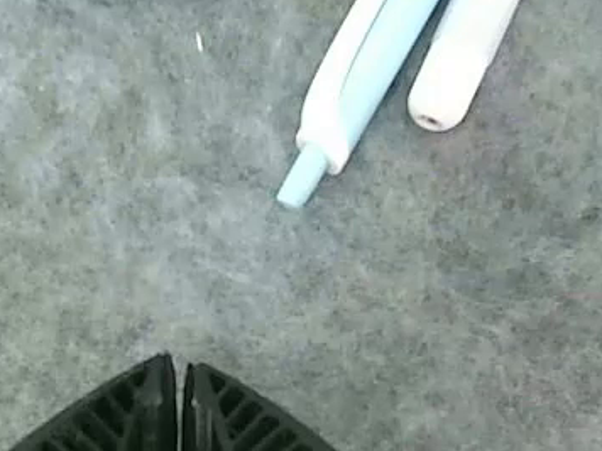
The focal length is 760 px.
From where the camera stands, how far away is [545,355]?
5.99 inches

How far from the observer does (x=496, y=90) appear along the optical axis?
156mm

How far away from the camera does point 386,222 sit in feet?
0.48

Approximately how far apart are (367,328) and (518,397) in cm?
3.3

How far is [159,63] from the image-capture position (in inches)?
5.53

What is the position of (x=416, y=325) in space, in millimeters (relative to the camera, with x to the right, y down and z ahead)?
(22, 19, 146)

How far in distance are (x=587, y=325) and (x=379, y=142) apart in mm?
55

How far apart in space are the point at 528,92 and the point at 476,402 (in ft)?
0.20

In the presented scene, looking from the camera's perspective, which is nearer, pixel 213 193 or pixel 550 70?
pixel 213 193

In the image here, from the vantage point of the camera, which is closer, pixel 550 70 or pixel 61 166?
pixel 61 166

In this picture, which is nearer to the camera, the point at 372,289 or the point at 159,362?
the point at 159,362

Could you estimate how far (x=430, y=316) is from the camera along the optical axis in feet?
0.48

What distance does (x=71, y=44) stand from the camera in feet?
0.45

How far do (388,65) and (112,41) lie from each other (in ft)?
0.17

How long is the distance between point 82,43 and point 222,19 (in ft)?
0.09

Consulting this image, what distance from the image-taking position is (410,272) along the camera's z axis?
0.483ft

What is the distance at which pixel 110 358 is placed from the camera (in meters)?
0.13

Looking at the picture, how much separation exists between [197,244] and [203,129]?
0.84 inches

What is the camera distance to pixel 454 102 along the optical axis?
0.472 ft

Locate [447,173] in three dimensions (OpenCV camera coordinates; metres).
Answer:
(0.028, -0.010, 0.151)

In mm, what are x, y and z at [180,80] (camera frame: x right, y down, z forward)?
(-22, -27, 141)
